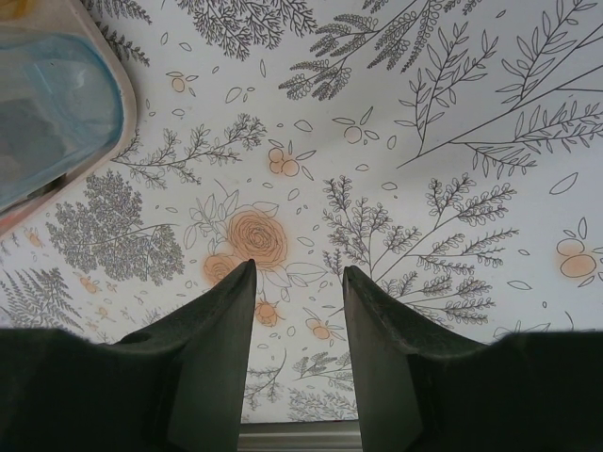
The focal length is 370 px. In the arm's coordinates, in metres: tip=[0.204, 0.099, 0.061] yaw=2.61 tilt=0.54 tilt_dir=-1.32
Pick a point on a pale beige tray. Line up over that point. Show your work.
Pale beige tray: at (57, 16)
Where the gripper would land: (338, 218)
Error right in the picture ≈ -0.150 m
Error up in the picture ≈ 0.092 m
Picture right, in the arm's axes = (cos(yaw), sin(yaw)) = (cos(2.61), sin(2.61)) = (-0.862, 0.507)
Picture up, in the arm's axes = (-sin(yaw), cos(yaw)) = (-0.507, -0.862)
Move = error right × picture right + error up × picture up = -0.150 × (-0.862, 0.507) + 0.092 × (-0.507, -0.862) = (0.083, -0.155) m
Target = tip + move = (0.204, 0.099) + (0.083, -0.155) = (0.287, -0.056) m
Length of the move = √(0.083² + (-0.155)²) = 0.176 m
Lined up to begin with (within 0.02 m)? 0.176 ≥ 0.02, so no
